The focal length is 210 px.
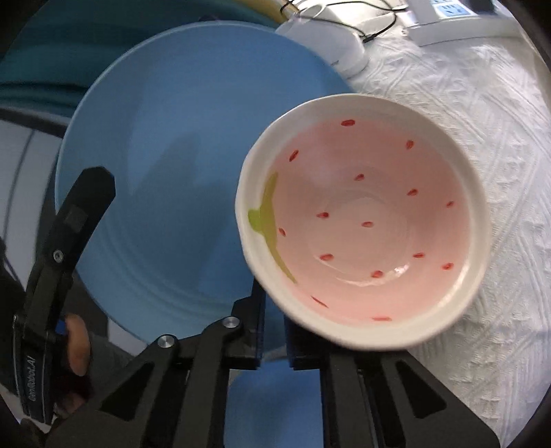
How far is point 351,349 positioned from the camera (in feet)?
0.19

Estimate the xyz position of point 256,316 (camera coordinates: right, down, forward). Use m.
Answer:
(-0.007, 0.038, 0.083)

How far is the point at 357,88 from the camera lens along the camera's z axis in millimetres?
155

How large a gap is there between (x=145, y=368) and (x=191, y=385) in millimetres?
23

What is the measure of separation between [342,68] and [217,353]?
259 millimetres

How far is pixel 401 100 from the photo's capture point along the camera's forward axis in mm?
120

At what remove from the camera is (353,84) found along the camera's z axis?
159mm

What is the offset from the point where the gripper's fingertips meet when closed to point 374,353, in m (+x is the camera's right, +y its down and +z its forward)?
(0.034, 0.007, -0.072)

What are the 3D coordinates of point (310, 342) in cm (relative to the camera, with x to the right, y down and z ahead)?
(1.4, 4.3, 7.0)

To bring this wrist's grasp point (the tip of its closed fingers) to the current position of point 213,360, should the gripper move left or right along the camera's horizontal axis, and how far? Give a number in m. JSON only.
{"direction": "left", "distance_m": 0.020}

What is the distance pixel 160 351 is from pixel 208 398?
0.097ft

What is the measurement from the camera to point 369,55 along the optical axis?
14.8cm

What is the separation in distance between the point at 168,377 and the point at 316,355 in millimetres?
53

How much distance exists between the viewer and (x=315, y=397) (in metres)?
0.12

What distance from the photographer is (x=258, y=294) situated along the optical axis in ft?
0.32

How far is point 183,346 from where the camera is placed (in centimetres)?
6.7

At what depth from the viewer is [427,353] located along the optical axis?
7.6cm

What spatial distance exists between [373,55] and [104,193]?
0.26 meters

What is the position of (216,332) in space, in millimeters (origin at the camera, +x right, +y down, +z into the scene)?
(-21, 40, 70)
